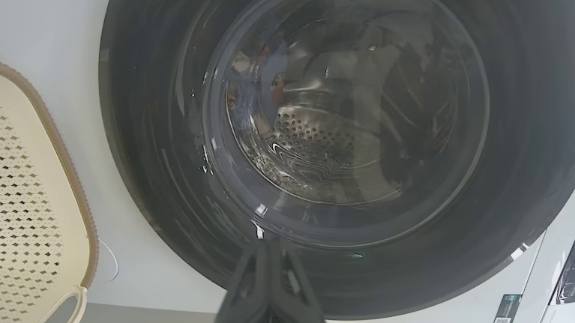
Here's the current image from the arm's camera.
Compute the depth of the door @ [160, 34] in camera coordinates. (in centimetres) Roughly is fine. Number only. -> 34
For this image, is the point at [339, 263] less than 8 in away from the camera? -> nope
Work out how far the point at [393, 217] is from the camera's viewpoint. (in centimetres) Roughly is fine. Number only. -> 42
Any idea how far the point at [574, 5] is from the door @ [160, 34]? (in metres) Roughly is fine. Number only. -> 0.33
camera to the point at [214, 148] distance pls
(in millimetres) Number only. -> 420
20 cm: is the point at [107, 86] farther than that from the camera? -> yep
